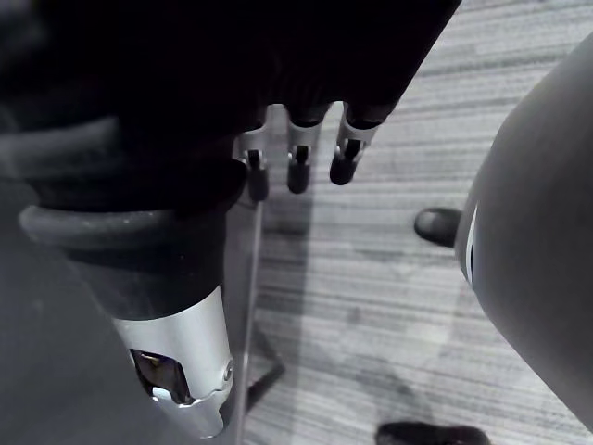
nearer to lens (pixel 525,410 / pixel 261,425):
pixel 525,410
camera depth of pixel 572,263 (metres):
0.111
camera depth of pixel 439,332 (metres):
0.493
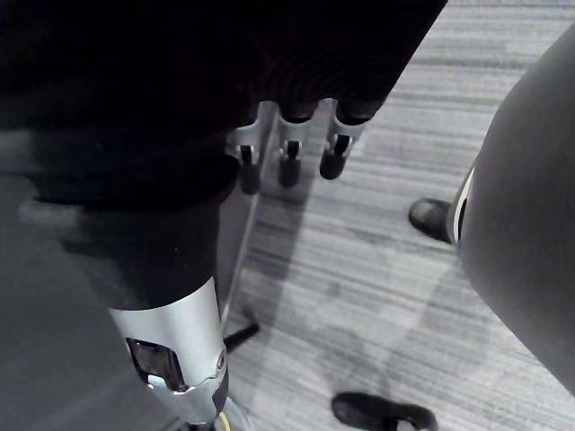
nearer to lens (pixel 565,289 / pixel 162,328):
pixel 162,328
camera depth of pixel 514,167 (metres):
0.160
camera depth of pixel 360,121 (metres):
0.104
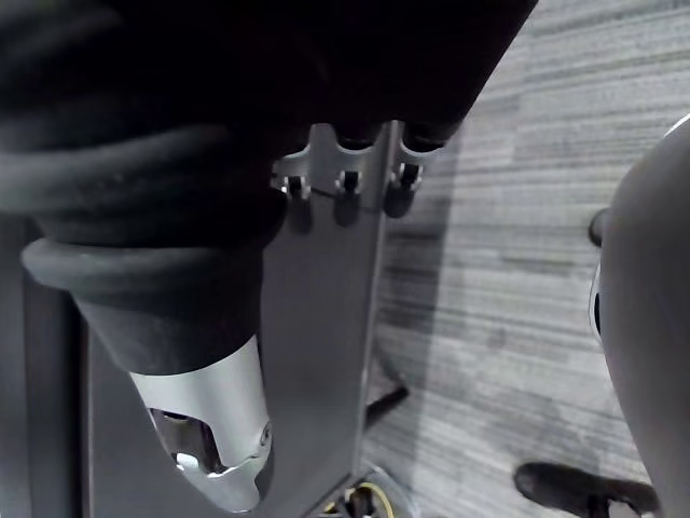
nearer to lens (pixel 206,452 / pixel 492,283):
pixel 206,452
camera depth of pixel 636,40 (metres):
0.411
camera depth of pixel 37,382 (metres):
0.166
